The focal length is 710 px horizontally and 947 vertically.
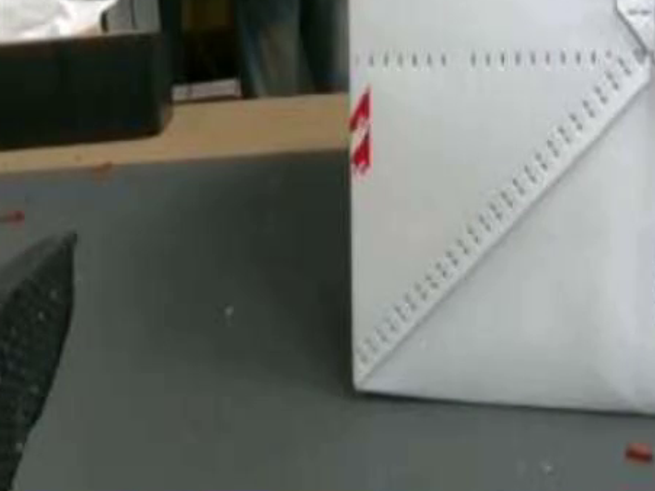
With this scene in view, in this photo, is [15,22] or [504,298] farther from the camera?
[15,22]

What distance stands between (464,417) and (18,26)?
61.7cm

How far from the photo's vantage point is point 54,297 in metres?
0.104

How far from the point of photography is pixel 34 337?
98 mm

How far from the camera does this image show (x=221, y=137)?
2.232 ft

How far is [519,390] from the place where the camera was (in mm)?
272

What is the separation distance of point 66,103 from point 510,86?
560mm

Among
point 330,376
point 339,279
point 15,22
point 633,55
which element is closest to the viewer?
point 633,55

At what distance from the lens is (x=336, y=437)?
264mm

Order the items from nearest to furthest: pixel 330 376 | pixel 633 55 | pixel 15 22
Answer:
pixel 633 55 < pixel 330 376 < pixel 15 22

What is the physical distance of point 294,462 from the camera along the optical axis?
0.253 m

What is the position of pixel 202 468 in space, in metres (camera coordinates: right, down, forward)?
(-0.046, 0.060, 0.252)

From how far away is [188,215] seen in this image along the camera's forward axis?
480 millimetres

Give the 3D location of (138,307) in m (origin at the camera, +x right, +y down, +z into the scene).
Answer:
(-0.099, 0.024, 0.362)

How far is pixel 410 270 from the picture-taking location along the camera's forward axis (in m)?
0.263

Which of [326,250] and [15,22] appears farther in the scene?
[15,22]

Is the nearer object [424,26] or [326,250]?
[424,26]

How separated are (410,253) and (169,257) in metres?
0.202

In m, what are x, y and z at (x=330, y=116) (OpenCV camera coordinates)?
(0.001, -0.100, 0.731)

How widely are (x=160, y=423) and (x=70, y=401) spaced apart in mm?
45

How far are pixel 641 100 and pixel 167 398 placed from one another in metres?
0.198

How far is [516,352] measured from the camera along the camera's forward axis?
0.267m

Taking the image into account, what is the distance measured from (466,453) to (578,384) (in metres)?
0.050
